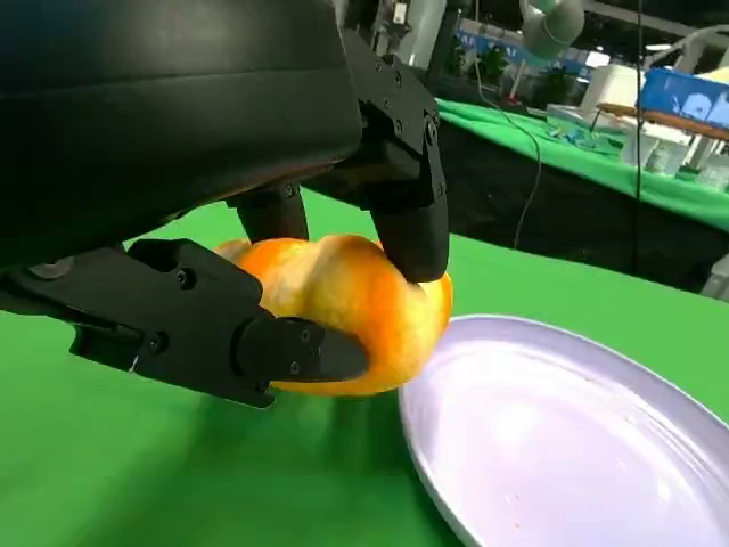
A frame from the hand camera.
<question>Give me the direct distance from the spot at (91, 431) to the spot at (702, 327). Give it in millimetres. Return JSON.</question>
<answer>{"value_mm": 527}</answer>
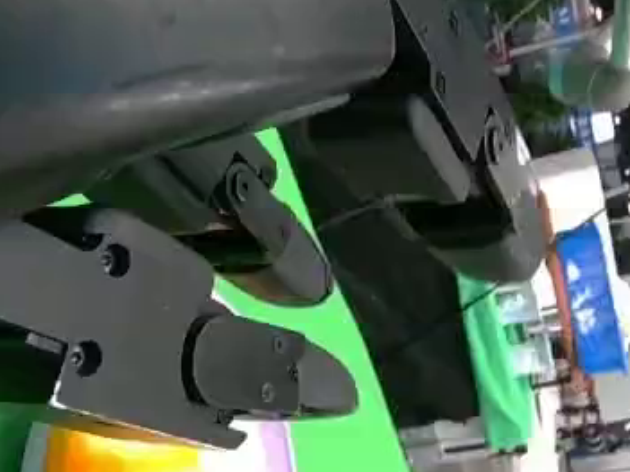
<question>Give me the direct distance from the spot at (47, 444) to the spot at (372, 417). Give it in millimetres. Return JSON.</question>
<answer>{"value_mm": 463}</answer>
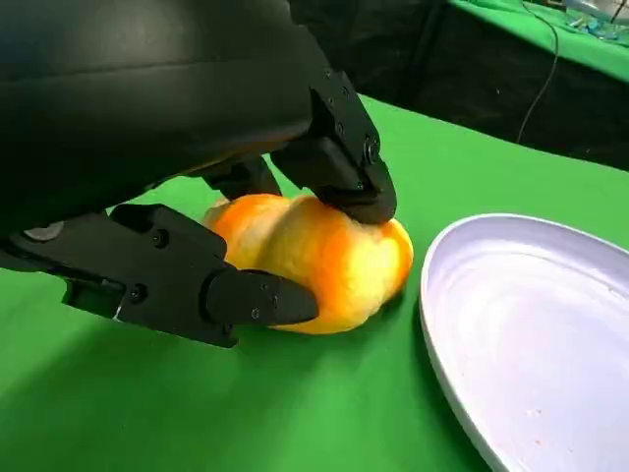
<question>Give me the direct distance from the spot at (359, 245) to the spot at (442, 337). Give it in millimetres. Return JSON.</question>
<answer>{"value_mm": 76}</answer>
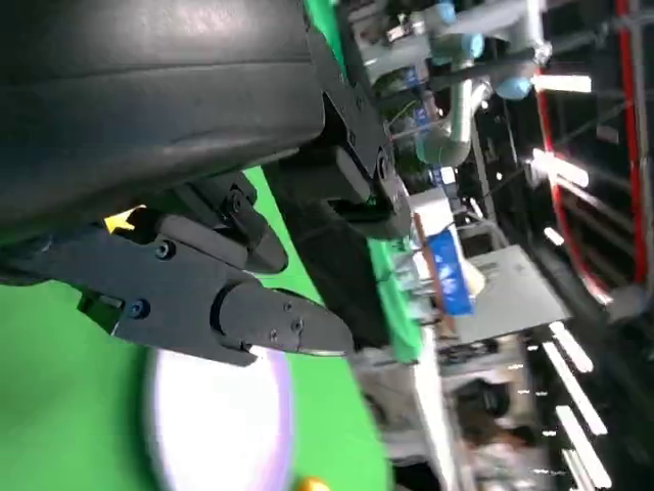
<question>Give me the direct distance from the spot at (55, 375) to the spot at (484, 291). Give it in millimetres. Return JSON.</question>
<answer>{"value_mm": 1484}</answer>
